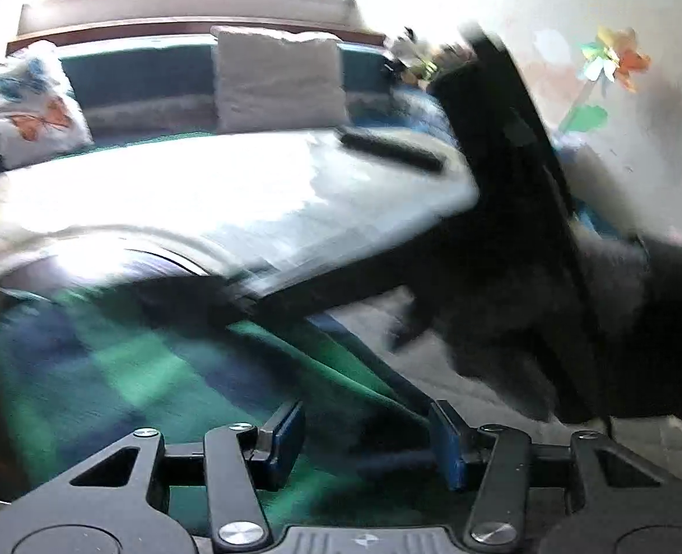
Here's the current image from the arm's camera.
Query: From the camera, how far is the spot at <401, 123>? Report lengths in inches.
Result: 79.8 inches.
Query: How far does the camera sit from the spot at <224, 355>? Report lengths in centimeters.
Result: 22.3 centimeters.
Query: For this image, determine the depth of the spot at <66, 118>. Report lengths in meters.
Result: 1.258 meters.
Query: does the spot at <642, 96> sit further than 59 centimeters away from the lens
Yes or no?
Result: Yes.
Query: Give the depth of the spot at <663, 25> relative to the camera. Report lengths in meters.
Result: 1.011 meters.
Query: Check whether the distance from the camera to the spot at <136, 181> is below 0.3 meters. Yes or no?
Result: No.
